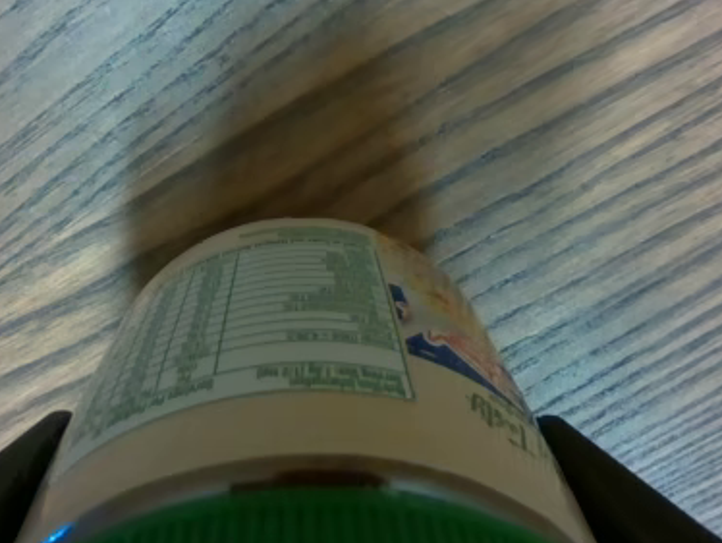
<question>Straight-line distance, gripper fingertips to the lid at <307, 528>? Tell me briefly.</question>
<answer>The lid at <307, 528> sits 0.042 meters from the gripper's fingertips.</answer>
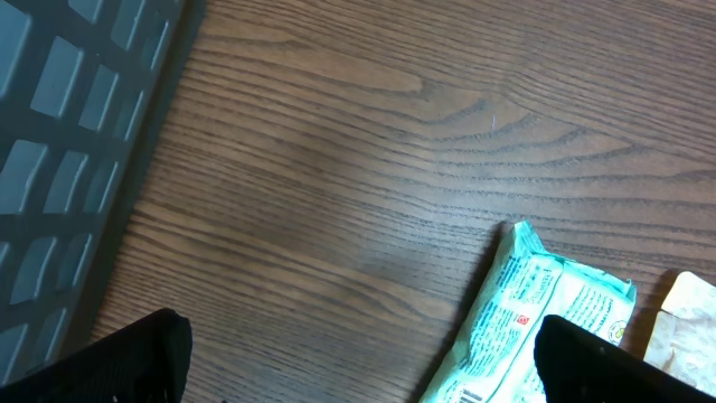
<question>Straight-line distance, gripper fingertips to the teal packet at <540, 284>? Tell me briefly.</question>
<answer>The teal packet at <540, 284> sits 0.128 meters from the gripper's fingertips.</answer>
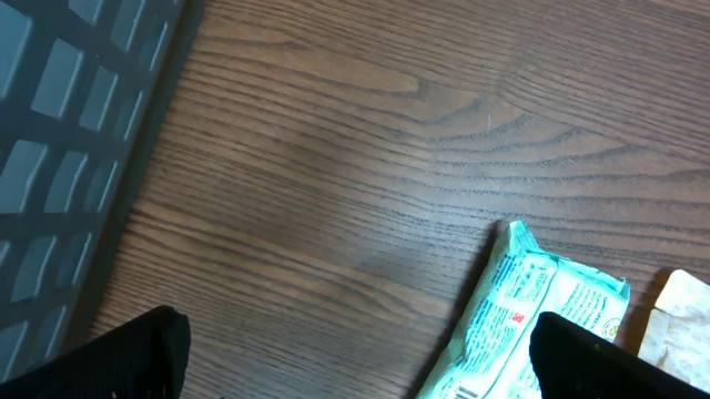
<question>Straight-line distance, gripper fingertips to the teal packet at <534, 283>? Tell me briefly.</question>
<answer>The teal packet at <534, 283> sits 0.127 meters from the gripper's fingertips.</answer>
